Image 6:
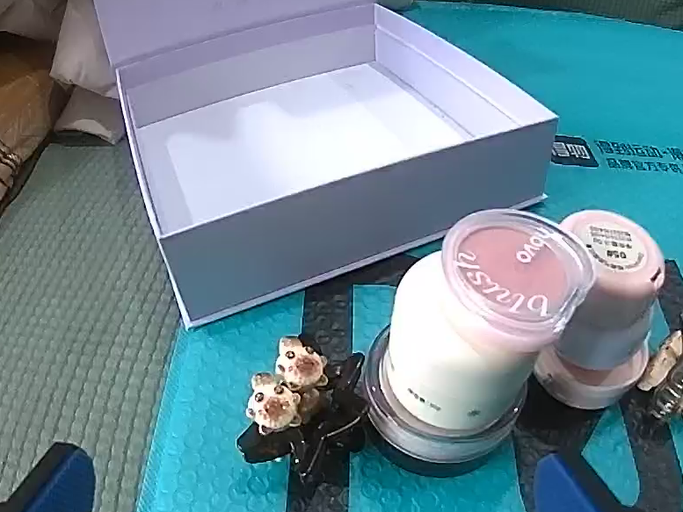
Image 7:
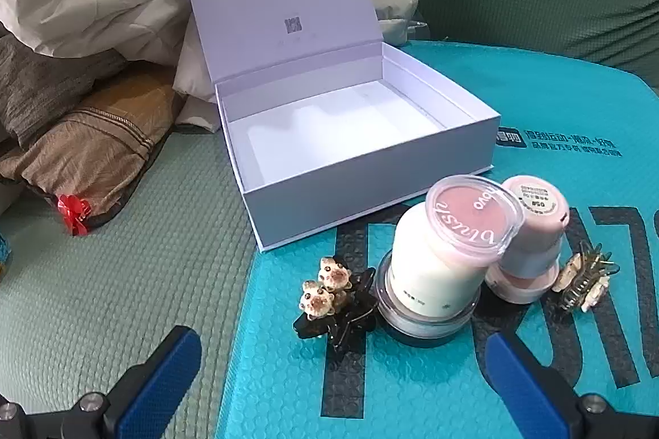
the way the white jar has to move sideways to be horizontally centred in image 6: left.
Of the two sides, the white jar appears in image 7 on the right.
